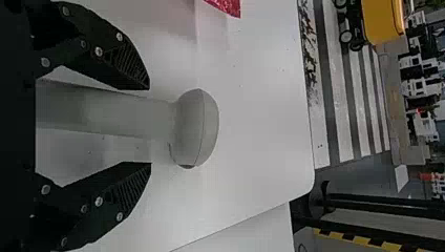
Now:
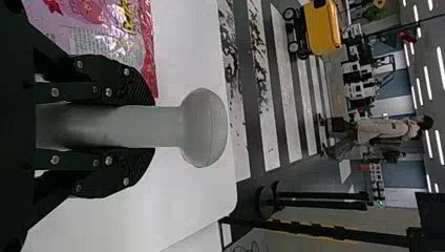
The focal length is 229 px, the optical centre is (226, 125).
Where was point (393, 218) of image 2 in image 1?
out of view
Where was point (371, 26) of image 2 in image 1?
[436, 14]
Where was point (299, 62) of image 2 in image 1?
[351, 54]
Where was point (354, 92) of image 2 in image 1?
[414, 90]
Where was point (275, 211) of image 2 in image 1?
[325, 213]
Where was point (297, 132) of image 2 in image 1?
[349, 130]
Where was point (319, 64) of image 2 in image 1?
[373, 57]
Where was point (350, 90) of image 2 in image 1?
[408, 88]
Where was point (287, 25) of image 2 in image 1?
[338, 14]
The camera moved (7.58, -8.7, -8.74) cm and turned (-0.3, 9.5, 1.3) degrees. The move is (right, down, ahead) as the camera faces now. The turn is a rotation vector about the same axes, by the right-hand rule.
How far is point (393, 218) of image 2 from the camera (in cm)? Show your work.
Same point in image 1: out of view, so can't triangulate
Depth ~ 197.7 cm
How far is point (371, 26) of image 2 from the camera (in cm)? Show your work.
Same point in image 1: (436, 14)
Lens distortion: small
With the camera's turn undone = (436, 14) rotated by (0.3, -9.5, -1.3) degrees = (373, 22)
Parallax in y = 22 - 26 = -4 px, too small to triangulate
Depth ~ 1208.4 cm
